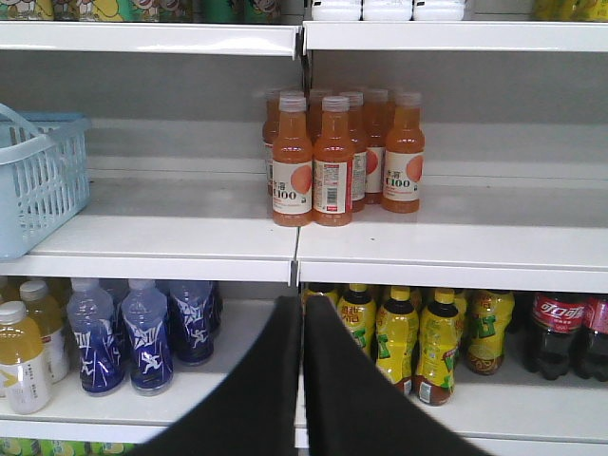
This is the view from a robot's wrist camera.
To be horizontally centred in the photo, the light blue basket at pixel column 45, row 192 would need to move right.
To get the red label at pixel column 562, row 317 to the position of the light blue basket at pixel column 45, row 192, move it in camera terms 80 cm to the left, 20 cm up and 13 cm back.
